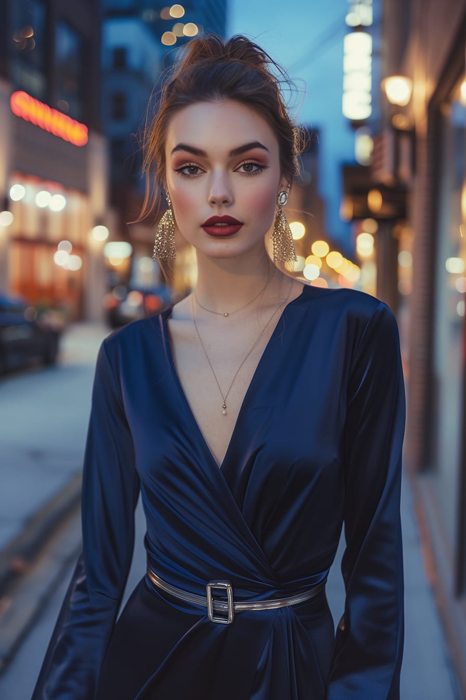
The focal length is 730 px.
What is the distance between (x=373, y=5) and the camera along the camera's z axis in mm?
14297

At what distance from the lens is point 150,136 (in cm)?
174

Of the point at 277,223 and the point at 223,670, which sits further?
the point at 277,223

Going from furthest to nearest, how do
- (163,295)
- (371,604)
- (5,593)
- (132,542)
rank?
(163,295) > (5,593) > (132,542) > (371,604)

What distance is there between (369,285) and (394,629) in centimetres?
2772

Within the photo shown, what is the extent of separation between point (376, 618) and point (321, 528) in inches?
7.9

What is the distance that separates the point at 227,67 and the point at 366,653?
1.23 metres

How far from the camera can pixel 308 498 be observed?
1.46 m

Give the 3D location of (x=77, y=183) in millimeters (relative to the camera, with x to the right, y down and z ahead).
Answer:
(-6452, -6904, 30359)

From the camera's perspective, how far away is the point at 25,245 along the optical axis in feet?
87.8

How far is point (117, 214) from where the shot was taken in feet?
117

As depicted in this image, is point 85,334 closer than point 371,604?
No

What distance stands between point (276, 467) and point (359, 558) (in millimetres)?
261

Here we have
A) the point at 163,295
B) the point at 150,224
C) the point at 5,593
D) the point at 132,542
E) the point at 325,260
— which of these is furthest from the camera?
the point at 325,260

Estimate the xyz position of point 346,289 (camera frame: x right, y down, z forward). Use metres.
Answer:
(0.25, -0.13, 1.61)

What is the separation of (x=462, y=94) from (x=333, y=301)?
386cm

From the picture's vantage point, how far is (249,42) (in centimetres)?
167

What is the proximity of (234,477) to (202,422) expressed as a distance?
0.17m

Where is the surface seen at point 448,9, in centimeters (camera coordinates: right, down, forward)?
(140, -221, 476)

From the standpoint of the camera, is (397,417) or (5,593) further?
(5,593)

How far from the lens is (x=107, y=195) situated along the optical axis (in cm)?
3344

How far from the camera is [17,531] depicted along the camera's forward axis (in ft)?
16.2

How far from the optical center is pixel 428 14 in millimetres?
6230
